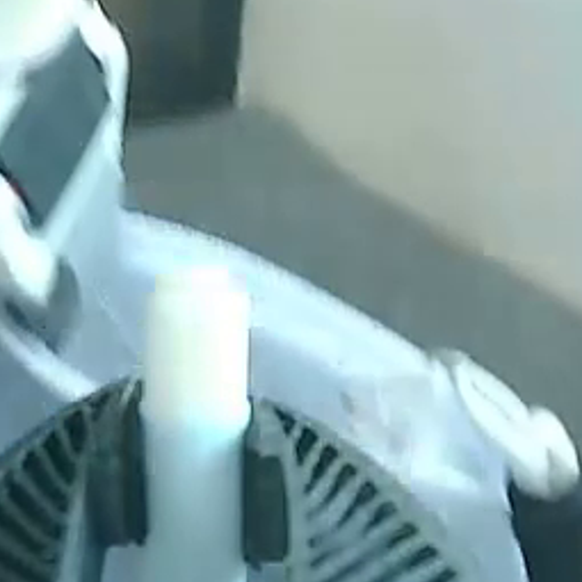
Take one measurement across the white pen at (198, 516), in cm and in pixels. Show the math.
True span ≈ 1.1 cm
Endpoints: (150, 516), (241, 517)
Span in the image = √((241 − 150)² + (517 − 516)²) = 91 px
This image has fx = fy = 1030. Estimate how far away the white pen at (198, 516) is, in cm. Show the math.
Depth = focal length × true span ÷ span in the image = 1030 × 1.1 ÷ 91 = 12.5 cm
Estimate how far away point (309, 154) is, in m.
0.750
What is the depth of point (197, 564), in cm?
12.5
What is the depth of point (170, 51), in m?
0.765
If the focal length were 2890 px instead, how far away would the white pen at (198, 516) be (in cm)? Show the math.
Depth = focal length × true span ÷ span in the image = 2890 × 1.1 ÷ 91 = 34.9 cm
